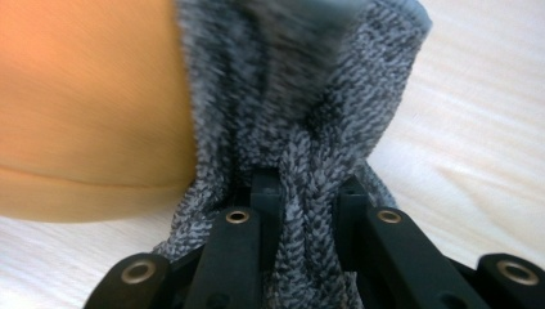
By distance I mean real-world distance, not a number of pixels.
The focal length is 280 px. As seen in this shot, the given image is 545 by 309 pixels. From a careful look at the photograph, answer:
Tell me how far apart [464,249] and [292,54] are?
131mm

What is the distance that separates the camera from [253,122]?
82 millimetres

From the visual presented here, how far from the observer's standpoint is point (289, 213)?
3.04 inches

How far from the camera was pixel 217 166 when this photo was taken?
0.085 metres

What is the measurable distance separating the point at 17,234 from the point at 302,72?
136 mm

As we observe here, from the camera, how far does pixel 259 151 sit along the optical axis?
3.31 inches

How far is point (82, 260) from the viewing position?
0.386 feet

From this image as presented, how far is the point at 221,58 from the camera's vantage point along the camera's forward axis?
0.074 metres

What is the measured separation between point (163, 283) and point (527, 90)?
22.3 centimetres

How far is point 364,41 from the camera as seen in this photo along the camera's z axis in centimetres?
7.6

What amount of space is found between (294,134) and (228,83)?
24 millimetres

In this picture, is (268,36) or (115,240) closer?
(268,36)

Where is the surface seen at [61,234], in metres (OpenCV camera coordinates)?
(-0.091, 0.035, 0.120)

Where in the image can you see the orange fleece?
[82, 102]

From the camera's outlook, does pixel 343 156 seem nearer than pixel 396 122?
Yes

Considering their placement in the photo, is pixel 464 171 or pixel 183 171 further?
pixel 464 171

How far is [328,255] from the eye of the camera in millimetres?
77

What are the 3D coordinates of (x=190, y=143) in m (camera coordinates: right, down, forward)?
(-0.025, -0.003, 0.086)
